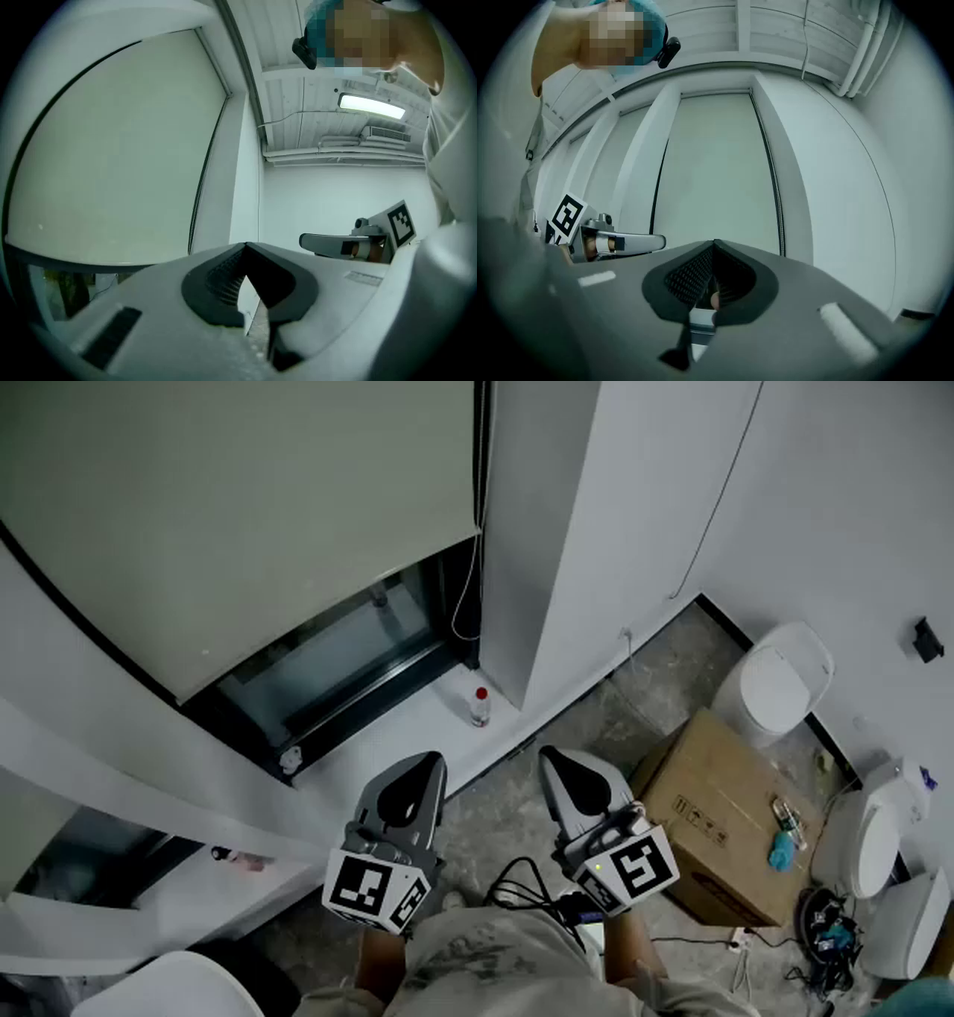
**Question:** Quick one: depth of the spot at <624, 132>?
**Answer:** 38.3 inches

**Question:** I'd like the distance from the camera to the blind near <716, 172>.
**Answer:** 26.2 inches

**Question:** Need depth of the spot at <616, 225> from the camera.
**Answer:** 14.6 inches

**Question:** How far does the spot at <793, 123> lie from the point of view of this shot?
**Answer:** 19.3 inches

